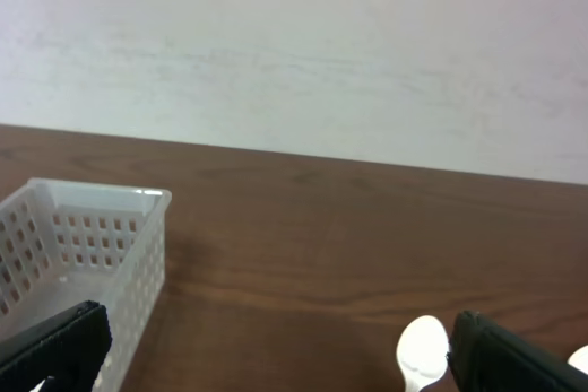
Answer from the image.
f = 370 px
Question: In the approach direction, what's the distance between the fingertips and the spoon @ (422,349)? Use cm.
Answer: 13.8

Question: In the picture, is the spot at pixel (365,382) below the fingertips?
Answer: yes

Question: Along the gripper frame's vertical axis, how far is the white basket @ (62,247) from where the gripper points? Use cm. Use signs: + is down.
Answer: 10.5

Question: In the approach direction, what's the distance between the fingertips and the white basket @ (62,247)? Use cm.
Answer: 21.1

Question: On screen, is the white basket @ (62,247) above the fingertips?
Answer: yes

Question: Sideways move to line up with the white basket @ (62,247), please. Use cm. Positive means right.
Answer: -19.6

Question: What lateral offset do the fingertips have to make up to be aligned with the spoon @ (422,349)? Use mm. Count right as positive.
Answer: 111

